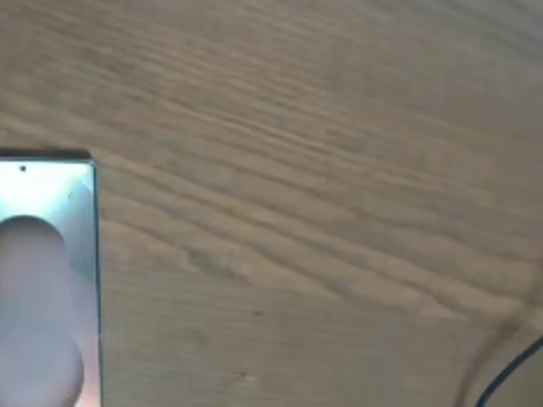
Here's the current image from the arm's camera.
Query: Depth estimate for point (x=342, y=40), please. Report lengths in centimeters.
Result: 49.5 centimeters.
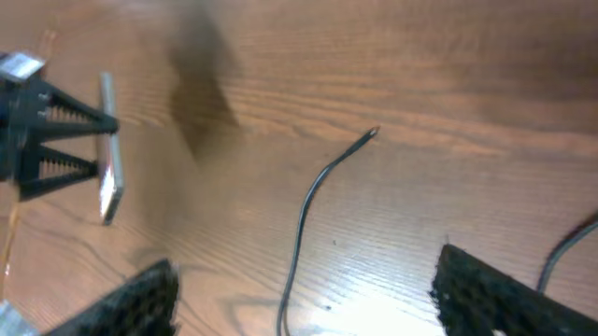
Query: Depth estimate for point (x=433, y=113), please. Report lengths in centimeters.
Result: 27.8 centimeters.
